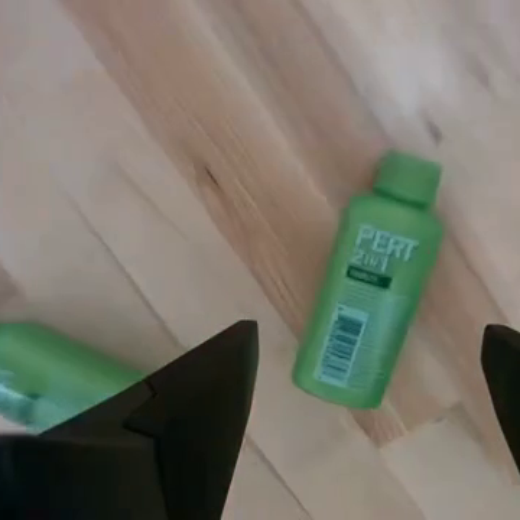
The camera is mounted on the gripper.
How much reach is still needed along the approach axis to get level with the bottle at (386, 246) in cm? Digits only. 6.4
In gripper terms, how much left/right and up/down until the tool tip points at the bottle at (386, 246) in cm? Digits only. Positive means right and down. [1.1, -0.2]
